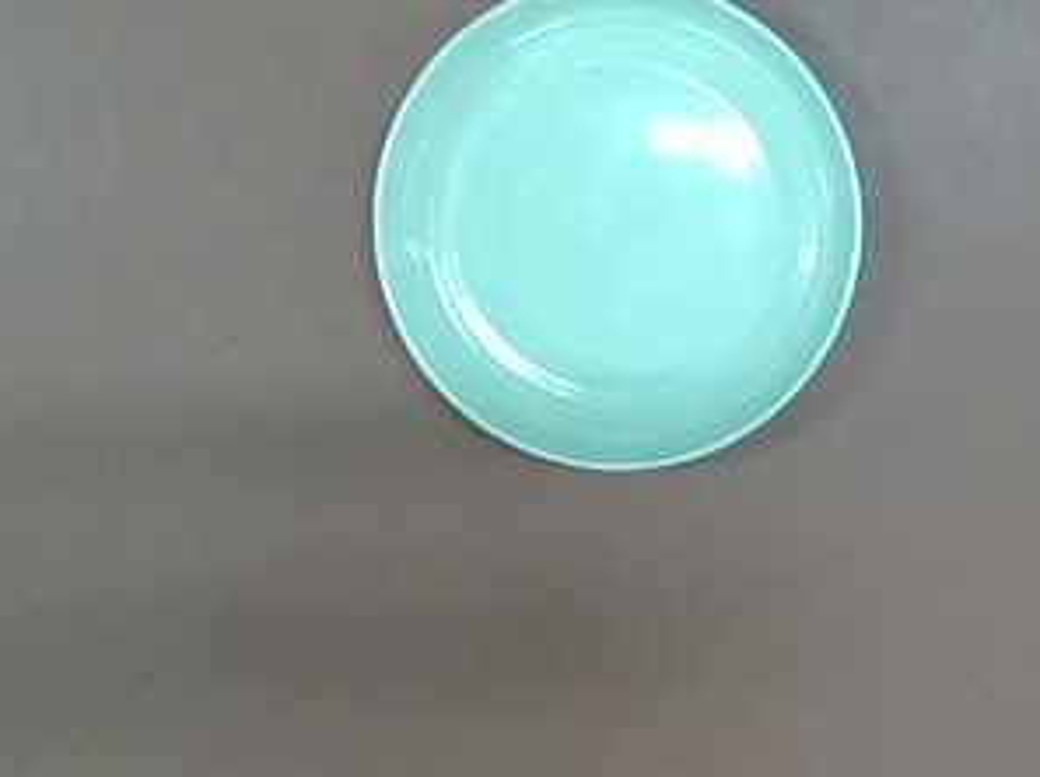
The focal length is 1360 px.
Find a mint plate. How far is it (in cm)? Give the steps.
Pixel: (618, 225)
Endpoints: (372, 224), (863, 224)
Apparent size = 863 - 372 = 491 px
Physical size: about 19.9 cm
Depth = focal length * physical size / apparent size = 1360 * 19.9 / 491 = 55.1 cm
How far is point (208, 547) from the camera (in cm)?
60.3
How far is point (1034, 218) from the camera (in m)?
0.565
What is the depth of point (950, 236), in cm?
56.8
